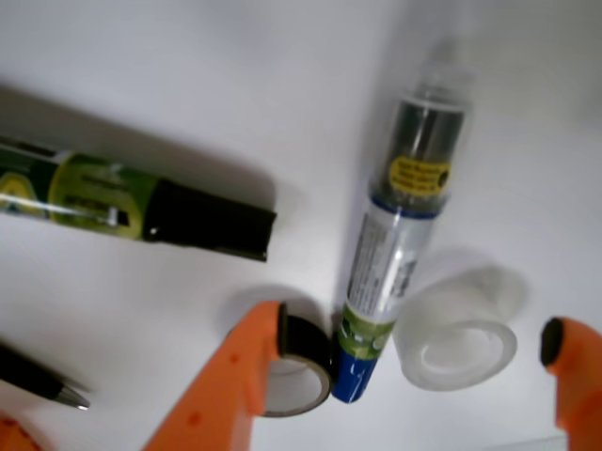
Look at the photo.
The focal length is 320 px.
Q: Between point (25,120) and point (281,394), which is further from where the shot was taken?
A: Point (281,394).
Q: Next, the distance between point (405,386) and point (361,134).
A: 5.5 in.
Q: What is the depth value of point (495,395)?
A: 7.1 in.
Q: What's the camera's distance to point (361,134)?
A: 3.7 in.
